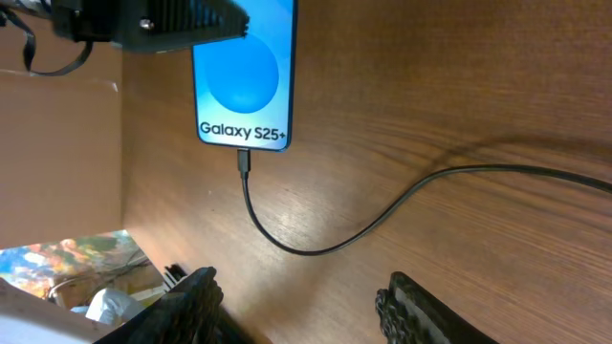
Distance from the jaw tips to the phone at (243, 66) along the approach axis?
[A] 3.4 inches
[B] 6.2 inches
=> B
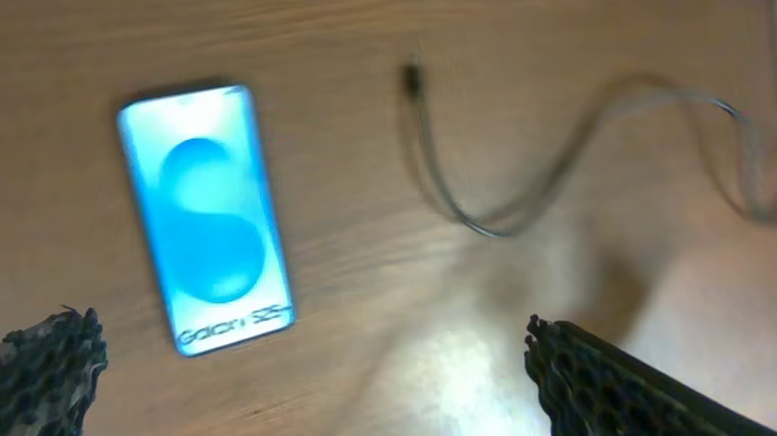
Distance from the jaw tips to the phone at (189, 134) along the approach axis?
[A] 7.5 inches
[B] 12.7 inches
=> A
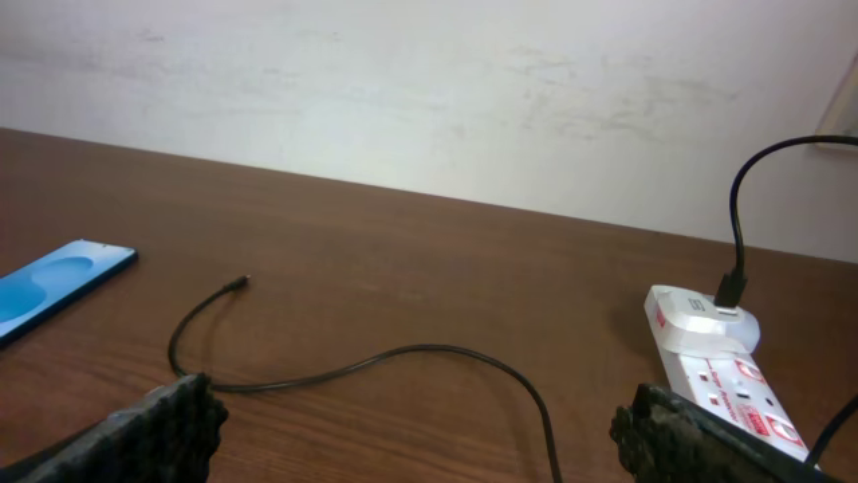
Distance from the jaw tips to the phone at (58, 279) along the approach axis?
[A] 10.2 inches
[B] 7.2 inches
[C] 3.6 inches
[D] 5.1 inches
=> A
